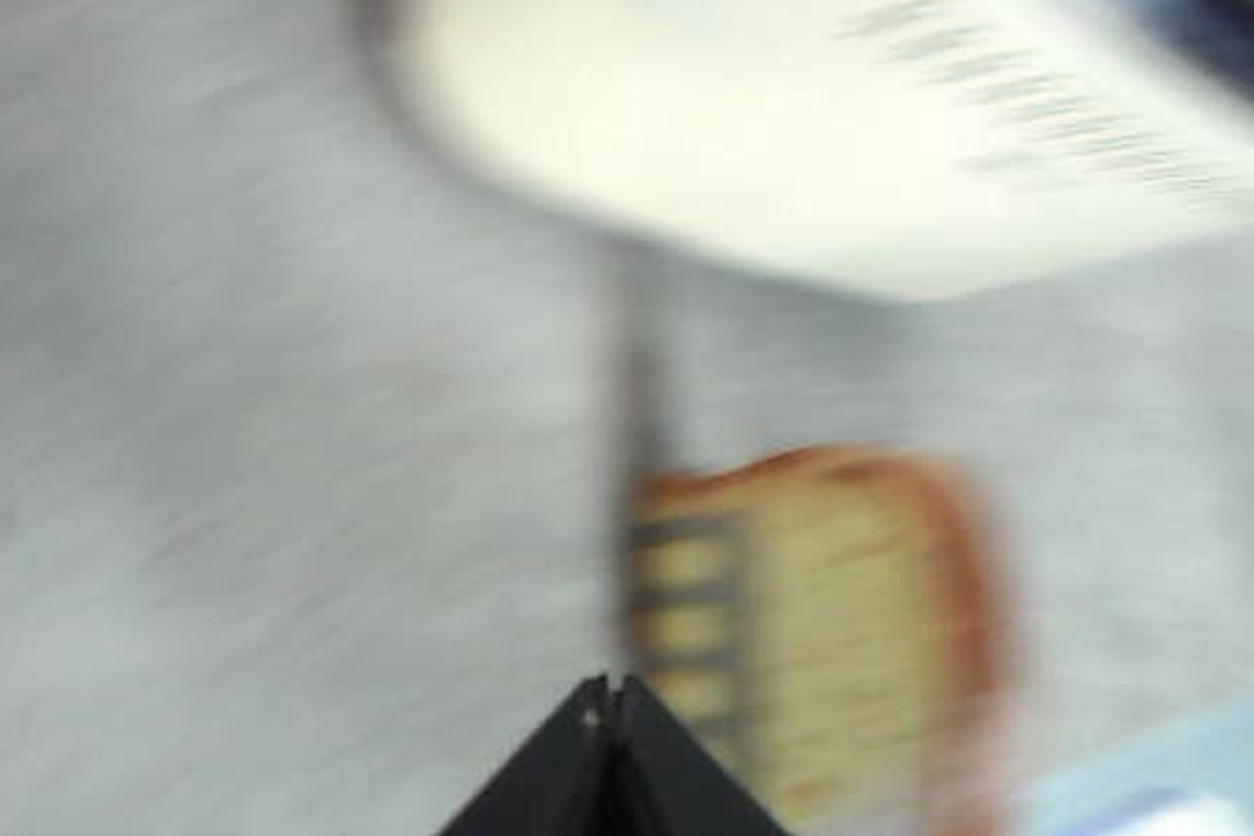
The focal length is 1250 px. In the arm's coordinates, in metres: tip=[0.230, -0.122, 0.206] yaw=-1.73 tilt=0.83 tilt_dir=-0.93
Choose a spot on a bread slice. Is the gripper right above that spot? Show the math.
Bread slice: at (881, 660)
Spot straight below the gripper: (91, 722)
Gap right in the image ≈ 0.155 m
Gap up in the image ≈ 0.013 m
Image right, in the arm's axes = (cos(yaw), sin(yaw)) = (cos(-1.73), sin(-1.73)) = (-0.159, -0.987)
Image up, in the arm's axes = (-sin(yaw), cos(yaw)) = (0.987, -0.159)
Move = gap right × image right + gap up × image up = 0.155 × (-0.159, -0.987) + 0.013 × (0.987, -0.159) = (-0.012, -0.155) m
Target = tip + move = (0.230, -0.122) + (-0.012, -0.155) = (0.218, -0.277) m
Length of the move = √((-0.012)² + (-0.155)²) = 0.155 m
Lined up (within 0.02 m)? 0.155 ≥ 0.02, so no
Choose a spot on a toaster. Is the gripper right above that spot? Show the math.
Toaster: at (812, 48)
Spot straight below the gripper: (91, 722)
Gap right in the image ≈ 0.096 m
Gap up in the image ≈ 0.136 m
Image right, in the arm's axes = (cos(yaw), sin(yaw)) = (cos(-1.73), sin(-1.73)) = (-0.159, -0.987)
Image up, in the arm's axes = (-sin(yaw), cos(yaw)) = (0.987, -0.159)
Move = gap right × image right + gap up × image up = 0.096 × (-0.159, -0.987) + 0.136 × (0.987, -0.159) = (0.119, -0.116) m
Target = tip + move = (0.230, -0.122) + (0.119, -0.116) = (0.349, -0.238) m
Length of the move = √(0.119² + (-0.116)²) = 0.166 m
Lined up (within 0.02 m)? 0.166 ≥ 0.02, so no
